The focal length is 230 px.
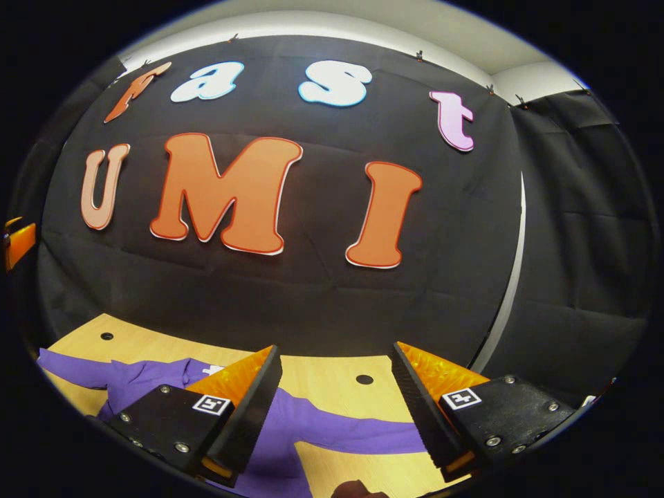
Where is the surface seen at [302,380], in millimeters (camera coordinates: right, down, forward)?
(-81, 414, 519)

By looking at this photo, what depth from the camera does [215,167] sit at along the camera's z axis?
42.7cm

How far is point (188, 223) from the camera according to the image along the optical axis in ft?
1.484

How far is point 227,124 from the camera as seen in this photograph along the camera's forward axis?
41.3cm

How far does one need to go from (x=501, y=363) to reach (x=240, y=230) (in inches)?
40.01

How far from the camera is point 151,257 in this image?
0.461 m

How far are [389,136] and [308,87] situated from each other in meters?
0.256

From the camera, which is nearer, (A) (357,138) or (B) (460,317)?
(A) (357,138)

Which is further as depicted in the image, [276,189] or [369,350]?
[369,350]

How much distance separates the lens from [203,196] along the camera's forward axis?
43.9cm

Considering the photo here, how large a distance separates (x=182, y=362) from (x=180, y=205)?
18.38 inches

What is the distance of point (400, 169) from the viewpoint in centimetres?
50.8

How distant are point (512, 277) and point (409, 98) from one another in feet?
2.568

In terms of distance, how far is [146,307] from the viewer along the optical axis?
1.650 ft

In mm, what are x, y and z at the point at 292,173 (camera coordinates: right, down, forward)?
(-87, -192, 467)

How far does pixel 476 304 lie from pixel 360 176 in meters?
0.645

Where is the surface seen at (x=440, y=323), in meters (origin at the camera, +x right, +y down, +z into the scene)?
(0.378, 0.290, 0.670)

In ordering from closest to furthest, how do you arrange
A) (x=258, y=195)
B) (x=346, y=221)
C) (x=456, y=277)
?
(x=258, y=195) < (x=346, y=221) < (x=456, y=277)

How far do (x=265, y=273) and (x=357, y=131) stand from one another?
455mm

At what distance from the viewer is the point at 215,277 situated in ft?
1.667

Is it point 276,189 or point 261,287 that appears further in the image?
point 261,287

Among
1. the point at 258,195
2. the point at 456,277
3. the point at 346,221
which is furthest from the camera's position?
the point at 456,277

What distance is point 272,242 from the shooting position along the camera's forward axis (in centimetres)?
50.2
